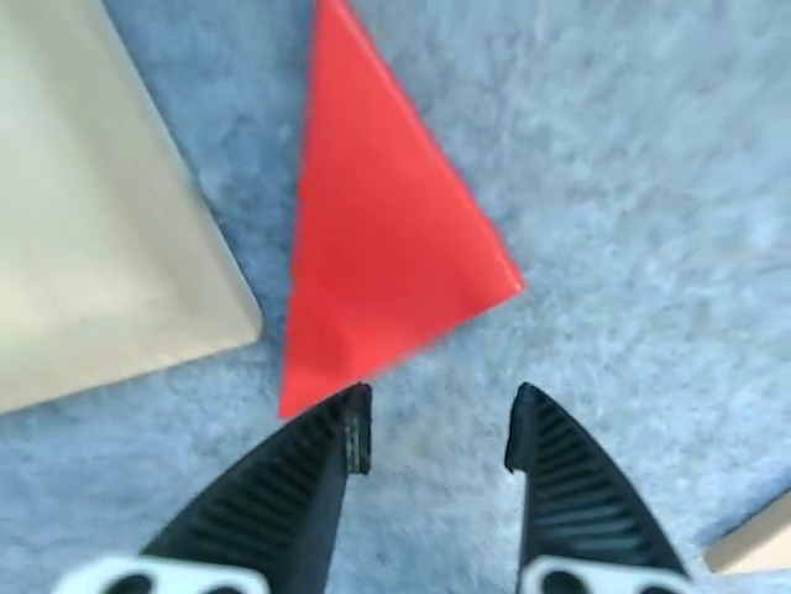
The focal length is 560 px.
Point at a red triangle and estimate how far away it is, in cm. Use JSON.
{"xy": [399, 259], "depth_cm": 12.2}
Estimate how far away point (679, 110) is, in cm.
10.9
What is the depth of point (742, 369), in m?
0.140
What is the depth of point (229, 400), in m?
0.146
